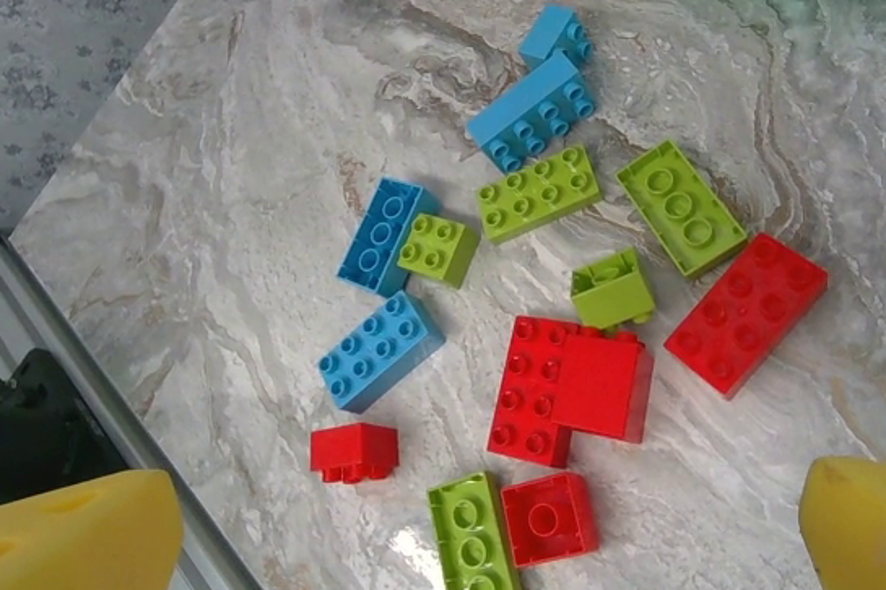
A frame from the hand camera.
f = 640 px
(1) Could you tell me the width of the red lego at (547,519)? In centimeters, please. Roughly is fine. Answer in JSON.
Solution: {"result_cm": 4}
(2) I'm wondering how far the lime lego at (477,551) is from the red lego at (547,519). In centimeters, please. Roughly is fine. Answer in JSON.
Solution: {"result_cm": 4}
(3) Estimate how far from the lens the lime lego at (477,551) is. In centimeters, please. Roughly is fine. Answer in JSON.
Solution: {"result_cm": 28}
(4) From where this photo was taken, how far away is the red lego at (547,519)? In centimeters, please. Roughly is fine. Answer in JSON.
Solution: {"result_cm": 26}
